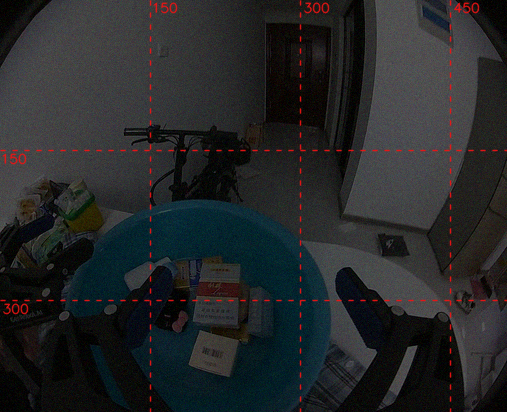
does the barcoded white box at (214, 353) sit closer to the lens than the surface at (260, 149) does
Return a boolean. True
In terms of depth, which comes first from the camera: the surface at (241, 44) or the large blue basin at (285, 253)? The large blue basin at (285, 253)
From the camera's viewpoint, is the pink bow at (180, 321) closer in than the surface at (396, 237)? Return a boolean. True
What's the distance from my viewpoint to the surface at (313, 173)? 2.11m
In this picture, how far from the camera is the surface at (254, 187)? 1.88m
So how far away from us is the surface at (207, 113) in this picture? 1.56m
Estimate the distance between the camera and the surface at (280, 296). 0.25m
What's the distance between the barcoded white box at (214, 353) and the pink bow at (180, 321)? 0.08m
